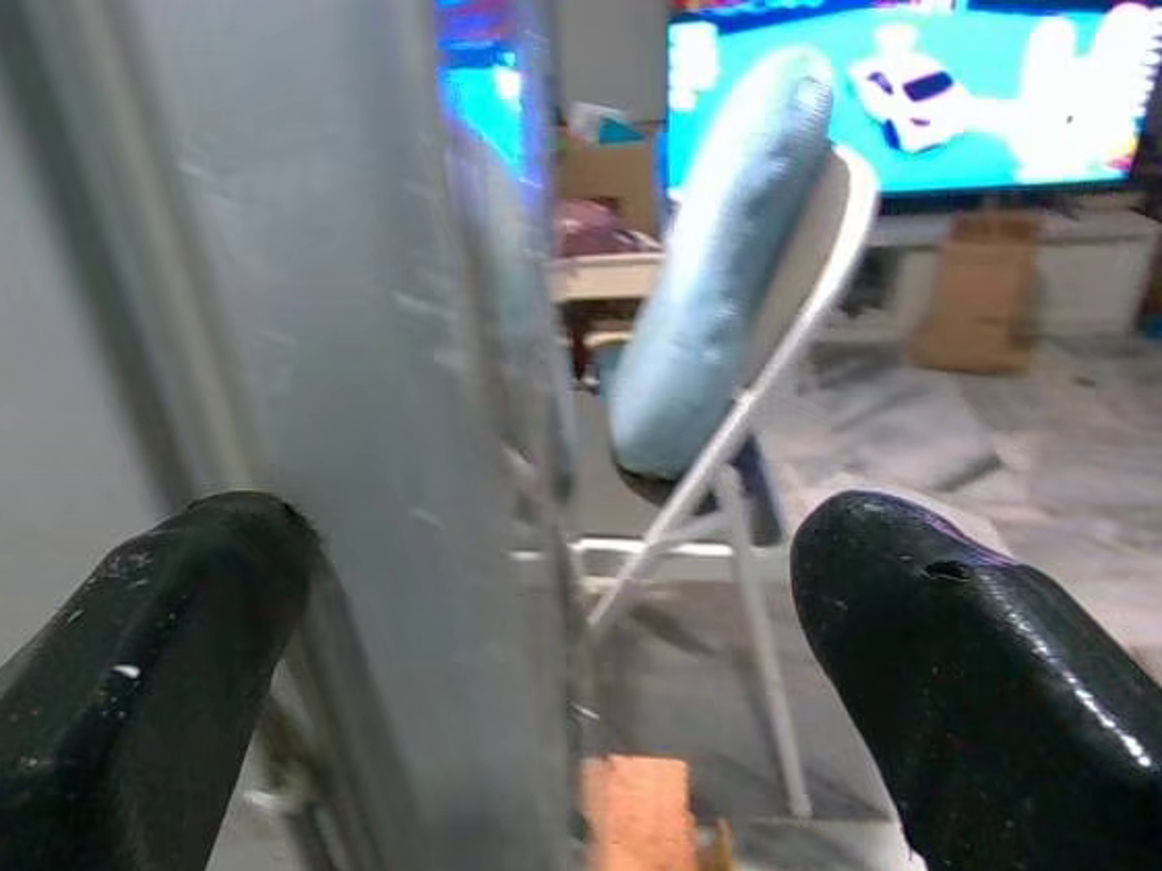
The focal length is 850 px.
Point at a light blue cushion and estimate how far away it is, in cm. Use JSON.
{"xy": [673, 383], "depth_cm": 85.0}
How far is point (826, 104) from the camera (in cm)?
78.5
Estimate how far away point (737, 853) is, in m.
0.998
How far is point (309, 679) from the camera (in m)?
0.112
